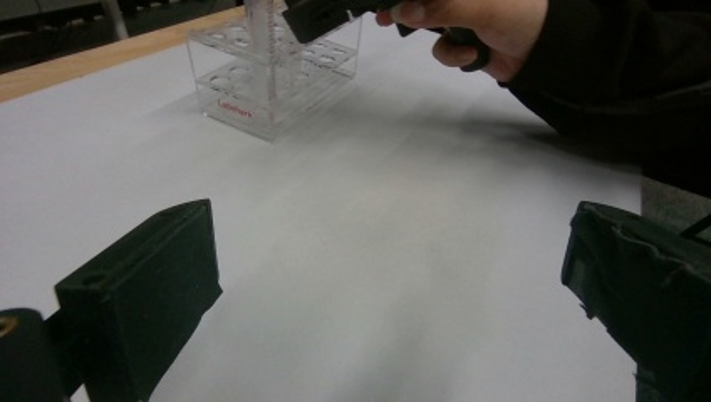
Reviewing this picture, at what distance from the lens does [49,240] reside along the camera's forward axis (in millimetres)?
220

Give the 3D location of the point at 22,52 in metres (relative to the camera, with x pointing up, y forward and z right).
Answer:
(0.637, 1.550, -1.423)

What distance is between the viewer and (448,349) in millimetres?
197

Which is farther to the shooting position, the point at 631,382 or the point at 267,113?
the point at 267,113

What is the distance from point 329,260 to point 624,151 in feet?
1.056

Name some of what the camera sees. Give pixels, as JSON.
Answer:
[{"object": "clear acrylic rack", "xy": [277, 79]}]

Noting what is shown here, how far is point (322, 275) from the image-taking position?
0.224 meters

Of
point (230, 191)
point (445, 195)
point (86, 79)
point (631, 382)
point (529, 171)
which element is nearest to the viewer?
point (631, 382)

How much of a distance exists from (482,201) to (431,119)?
0.390ft

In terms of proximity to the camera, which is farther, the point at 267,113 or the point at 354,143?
the point at 354,143

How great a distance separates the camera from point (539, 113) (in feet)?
1.082

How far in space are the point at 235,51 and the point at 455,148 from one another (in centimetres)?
20.3

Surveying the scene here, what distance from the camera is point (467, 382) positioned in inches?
7.30

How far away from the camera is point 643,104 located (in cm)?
28.7

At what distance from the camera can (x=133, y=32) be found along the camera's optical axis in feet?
6.028

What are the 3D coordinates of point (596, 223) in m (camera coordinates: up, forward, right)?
(-0.005, 0.077, 0.051)

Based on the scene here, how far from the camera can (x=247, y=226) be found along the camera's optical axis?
9.64 inches

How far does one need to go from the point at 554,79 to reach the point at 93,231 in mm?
351
